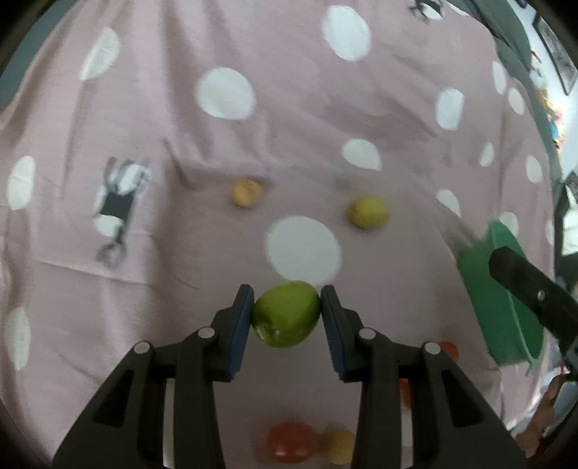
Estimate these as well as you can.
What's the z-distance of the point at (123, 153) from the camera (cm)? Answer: 16.2
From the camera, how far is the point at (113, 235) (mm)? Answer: 142
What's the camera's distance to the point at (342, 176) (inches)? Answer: 9.1
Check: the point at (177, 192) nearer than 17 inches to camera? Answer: Yes.
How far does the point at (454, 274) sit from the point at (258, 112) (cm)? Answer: 27.6
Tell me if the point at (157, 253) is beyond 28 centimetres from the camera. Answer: No.
